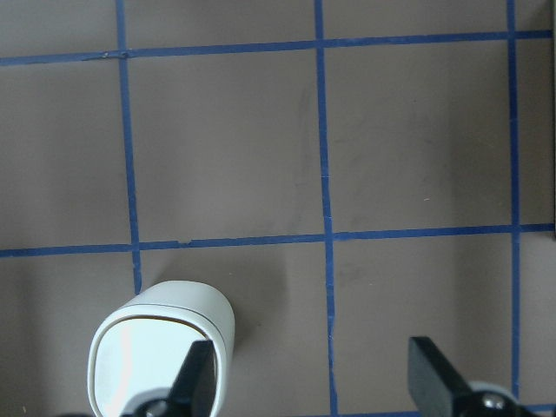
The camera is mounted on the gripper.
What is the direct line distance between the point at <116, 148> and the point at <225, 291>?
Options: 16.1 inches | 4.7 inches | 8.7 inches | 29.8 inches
8.7 inches
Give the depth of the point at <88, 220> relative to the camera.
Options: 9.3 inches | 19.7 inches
19.7 inches
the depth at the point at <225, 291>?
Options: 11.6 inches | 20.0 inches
20.0 inches
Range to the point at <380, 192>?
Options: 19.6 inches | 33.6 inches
19.6 inches
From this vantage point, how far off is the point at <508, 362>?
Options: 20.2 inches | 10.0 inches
20.2 inches
